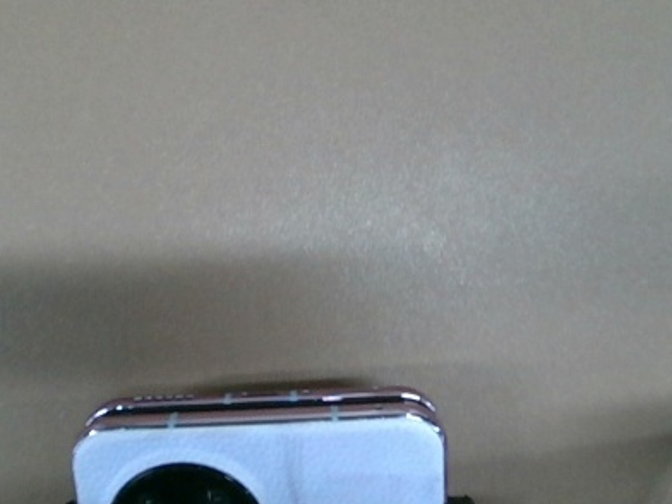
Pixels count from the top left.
The estimated depth of the surface at (x=292, y=388) from the camera is 0.164 m.
The estimated depth of the surface at (x=14, y=348) from the camera is 0.157 m.
The estimated depth of the surface at (x=168, y=105) from the camera is 0.163 m.
